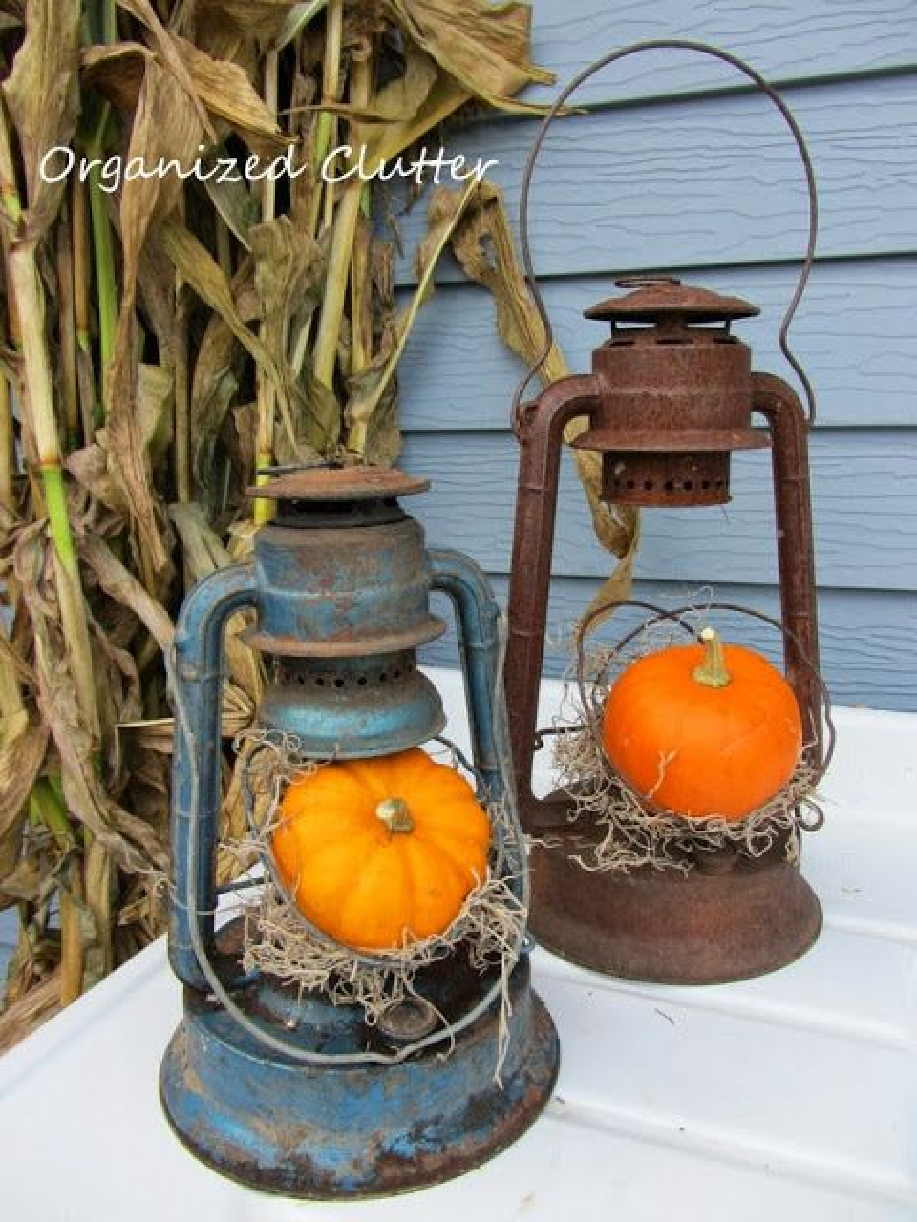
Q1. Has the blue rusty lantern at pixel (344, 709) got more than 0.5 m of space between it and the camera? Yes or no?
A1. Yes

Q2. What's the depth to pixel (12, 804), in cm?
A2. It's about 105.7 cm away.

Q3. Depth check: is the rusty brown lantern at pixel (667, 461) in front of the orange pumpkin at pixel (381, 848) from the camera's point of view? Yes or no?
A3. No

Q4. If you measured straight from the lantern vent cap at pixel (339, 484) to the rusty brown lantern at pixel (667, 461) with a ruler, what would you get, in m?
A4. That's roughly 0.206 m.

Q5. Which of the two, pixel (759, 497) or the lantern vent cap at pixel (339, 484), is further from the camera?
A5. I'd go with pixel (759, 497).

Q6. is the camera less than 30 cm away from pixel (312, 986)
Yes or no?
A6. No

